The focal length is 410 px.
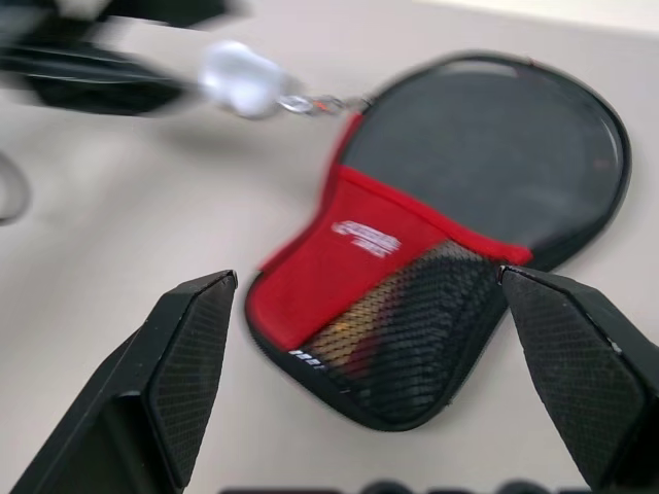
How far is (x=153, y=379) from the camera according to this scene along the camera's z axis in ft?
0.20

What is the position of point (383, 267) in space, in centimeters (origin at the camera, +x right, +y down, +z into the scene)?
(3.3, 1.1, 22.4)

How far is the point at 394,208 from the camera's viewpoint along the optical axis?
0.24m

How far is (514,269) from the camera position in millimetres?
101

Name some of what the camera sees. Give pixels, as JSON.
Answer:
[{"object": "white fluffy ball charm", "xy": [238, 77]}, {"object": "black mesh pocket", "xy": [412, 334]}]

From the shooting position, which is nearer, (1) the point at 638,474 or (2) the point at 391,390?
(1) the point at 638,474

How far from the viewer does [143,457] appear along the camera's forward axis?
0.06 m

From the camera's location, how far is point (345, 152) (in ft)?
0.89

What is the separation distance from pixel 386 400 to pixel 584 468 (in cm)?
12.9

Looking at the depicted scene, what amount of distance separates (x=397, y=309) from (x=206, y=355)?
0.15m

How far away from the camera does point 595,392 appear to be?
2.67 inches

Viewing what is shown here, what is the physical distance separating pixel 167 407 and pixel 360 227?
182 mm

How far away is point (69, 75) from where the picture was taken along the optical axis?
16.1cm

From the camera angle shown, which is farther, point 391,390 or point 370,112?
point 370,112

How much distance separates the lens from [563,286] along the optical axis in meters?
0.08

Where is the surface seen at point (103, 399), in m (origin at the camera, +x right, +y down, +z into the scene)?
(-0.032, 0.022, 0.058)

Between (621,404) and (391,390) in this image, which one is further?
(391,390)

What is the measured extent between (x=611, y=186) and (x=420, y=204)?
0.377 feet
